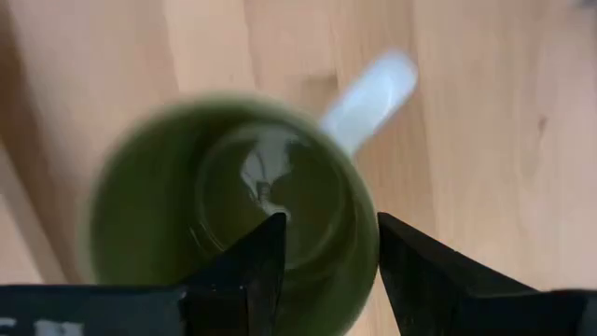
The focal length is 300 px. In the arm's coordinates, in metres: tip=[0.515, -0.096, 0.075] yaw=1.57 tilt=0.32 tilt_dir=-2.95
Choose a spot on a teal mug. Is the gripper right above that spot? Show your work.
Teal mug: at (229, 162)
Where the gripper would land: (326, 202)
Offset right in the picture ≈ -0.055 m
Offset up in the picture ≈ 0.022 m
Picture right, in the arm's axes = (cos(yaw), sin(yaw)) = (cos(1.57), sin(1.57)) = (0.001, 1.000)
Picture up, in the arm's axes = (-sin(yaw), cos(yaw)) = (-1.000, 0.001)
Move = offset right · picture right + offset up · picture up = -0.055 · (0.001, 1.000) + 0.022 · (-1.000, 0.001) = (-0.022, -0.055) m
Target = tip + move = (0.515, -0.096) + (-0.022, -0.055) = (0.493, -0.151) m
Distance to move = √((-0.022)² + (-0.055)²) = 0.059 m
Lined up (within 0.02 m)? 0.059 ≥ 0.02, so no
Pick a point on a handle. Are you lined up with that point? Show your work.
Handle: at (376, 96)
Where the gripper would land: (326, 202)
Offset right in the picture ≈ 0.029 m
Offset up in the picture ≈ 0.060 m
Picture right, in the arm's axes = (cos(yaw), sin(yaw)) = (cos(1.57), sin(1.57)) = (0.001, 1.000)
Picture up, in the arm's axes = (-sin(yaw), cos(yaw)) = (-1.000, 0.001)
Move = offset right · picture right + offset up · picture up = 0.029 · (0.001, 1.000) + 0.060 · (-1.000, 0.001) = (-0.060, 0.029) m
Target = tip + move = (0.515, -0.096) + (-0.060, 0.029) = (0.455, -0.067) m
Distance to move = √((-0.060)² + 0.029²) = 0.067 m
Lined up (within 0.02 m)? 0.067 ≥ 0.02, so no
